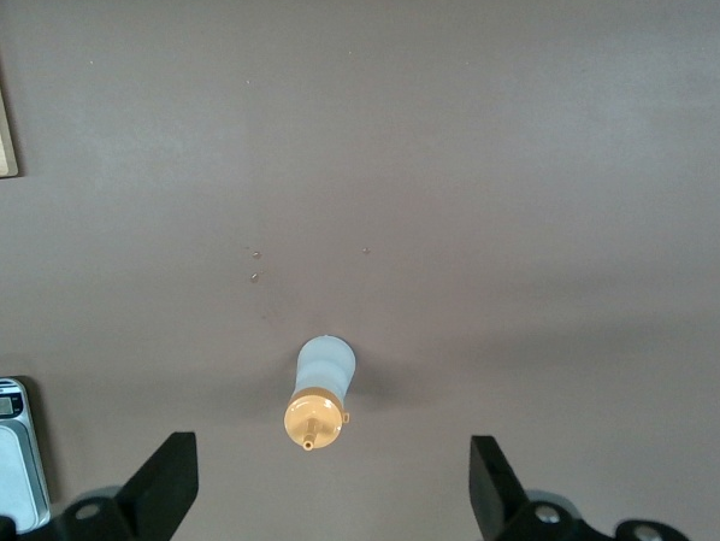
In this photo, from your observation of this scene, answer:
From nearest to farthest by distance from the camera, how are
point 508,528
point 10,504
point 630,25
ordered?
point 508,528 → point 630,25 → point 10,504

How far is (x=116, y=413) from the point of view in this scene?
598 mm

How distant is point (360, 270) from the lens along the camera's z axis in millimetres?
563

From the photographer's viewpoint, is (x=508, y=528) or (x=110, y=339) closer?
(x=508, y=528)

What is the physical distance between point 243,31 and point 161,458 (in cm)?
50.9

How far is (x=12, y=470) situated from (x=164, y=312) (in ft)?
0.882

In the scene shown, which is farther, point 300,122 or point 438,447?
point 438,447

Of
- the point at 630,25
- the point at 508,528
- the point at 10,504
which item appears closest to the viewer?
the point at 508,528

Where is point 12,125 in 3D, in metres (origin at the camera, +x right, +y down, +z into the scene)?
(-0.401, -0.167, 0.541)

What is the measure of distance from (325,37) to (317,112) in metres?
0.081

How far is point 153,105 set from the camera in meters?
0.535

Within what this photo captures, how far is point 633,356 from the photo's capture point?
57.7cm

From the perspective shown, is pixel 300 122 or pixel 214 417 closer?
pixel 300 122

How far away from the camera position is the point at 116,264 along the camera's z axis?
567 millimetres

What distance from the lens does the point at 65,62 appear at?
529 millimetres

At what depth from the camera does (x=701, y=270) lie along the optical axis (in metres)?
0.558

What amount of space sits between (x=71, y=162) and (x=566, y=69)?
0.581 metres

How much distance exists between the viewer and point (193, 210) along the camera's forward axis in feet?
1.819

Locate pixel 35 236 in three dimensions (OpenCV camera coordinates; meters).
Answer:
(-0.390, -0.041, 0.562)

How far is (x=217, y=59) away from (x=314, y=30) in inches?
4.50

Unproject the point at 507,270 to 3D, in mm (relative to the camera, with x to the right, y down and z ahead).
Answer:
(179, 0, 561)

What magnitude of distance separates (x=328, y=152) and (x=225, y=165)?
0.120 meters

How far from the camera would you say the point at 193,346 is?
0.582 metres
